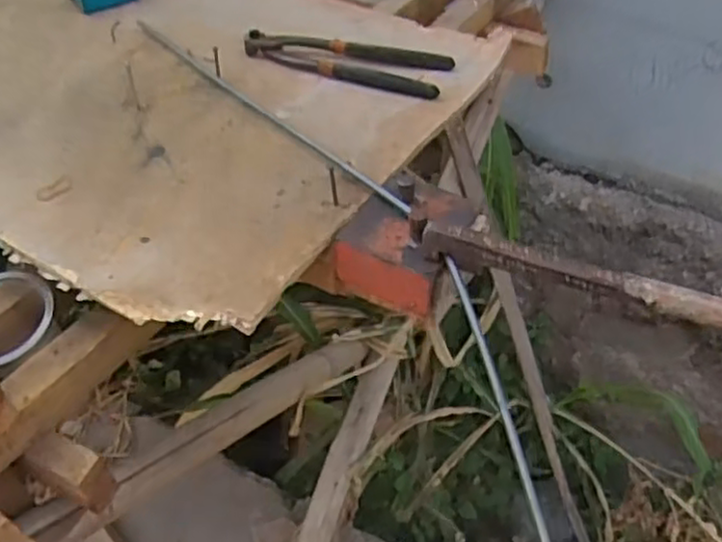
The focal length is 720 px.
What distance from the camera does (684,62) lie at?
1256 mm

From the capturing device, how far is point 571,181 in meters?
1.519

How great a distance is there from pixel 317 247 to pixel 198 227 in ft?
0.351

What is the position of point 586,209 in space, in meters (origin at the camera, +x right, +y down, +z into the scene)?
(0.466, -0.127, 1.492)

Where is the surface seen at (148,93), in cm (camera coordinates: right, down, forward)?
(-21.7, -18.2, 73.2)

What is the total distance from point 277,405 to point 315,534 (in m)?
0.348

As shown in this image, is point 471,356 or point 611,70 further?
point 471,356

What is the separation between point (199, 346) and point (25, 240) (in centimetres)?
182.6

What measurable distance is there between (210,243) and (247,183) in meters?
0.077

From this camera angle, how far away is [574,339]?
5.611 ft

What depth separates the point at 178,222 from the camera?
612 mm

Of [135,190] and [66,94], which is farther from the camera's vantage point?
[66,94]

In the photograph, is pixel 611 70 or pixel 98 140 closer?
pixel 98 140

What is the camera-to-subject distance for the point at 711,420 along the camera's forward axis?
1.645 meters

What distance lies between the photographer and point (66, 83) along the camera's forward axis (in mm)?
750

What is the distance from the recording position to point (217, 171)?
654mm

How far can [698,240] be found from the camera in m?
1.430

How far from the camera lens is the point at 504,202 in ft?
4.869

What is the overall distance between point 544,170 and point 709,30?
43.6 centimetres

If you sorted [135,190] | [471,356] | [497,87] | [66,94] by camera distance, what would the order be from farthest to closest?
[471,356] > [497,87] > [66,94] > [135,190]

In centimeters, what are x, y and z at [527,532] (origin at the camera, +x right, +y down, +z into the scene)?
(44.5, 70.0, 192.8)

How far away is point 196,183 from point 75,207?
0.345ft

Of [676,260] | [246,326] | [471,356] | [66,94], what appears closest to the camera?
[246,326]
